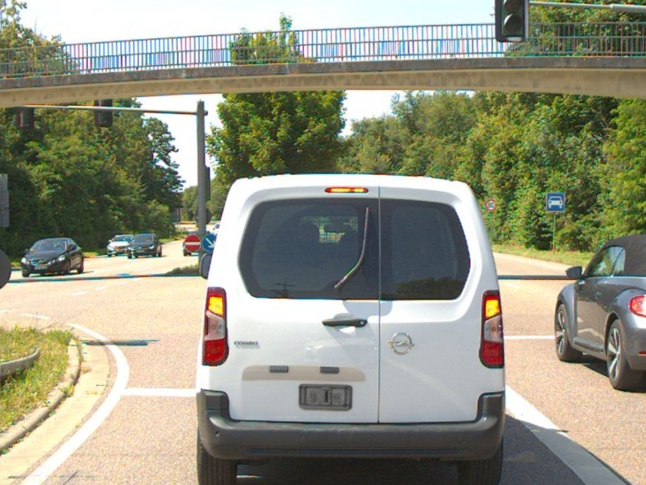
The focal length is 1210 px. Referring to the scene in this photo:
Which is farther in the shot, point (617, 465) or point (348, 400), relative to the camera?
point (617, 465)

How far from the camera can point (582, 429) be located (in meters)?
9.25

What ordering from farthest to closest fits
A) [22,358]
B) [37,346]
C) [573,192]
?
[573,192] → [37,346] → [22,358]

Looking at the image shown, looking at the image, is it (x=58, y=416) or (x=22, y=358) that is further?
(x=22, y=358)

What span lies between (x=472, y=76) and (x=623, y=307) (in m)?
25.7

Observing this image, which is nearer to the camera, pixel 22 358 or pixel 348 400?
pixel 348 400

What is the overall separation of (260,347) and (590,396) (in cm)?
536

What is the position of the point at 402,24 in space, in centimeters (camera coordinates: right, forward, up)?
(241, 3635, 625)

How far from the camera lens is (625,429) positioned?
9.28 metres

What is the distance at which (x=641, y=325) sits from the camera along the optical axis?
11.4 metres

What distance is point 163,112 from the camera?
42.4 m

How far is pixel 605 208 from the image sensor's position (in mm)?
54547

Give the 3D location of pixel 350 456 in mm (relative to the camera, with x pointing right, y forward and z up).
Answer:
(182, 7786, -1310)

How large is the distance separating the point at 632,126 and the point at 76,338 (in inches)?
1372

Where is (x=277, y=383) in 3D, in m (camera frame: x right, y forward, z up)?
(-0.24, 6.61, -0.73)

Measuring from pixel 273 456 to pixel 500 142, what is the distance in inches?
2573

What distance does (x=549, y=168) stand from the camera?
58720 millimetres

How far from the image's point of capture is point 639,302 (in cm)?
1153

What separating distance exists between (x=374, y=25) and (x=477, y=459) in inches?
1203

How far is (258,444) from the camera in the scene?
6517 millimetres

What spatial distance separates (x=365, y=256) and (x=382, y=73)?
3140cm

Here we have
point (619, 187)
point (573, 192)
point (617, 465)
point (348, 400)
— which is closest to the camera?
point (348, 400)

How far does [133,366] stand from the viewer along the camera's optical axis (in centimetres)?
1336
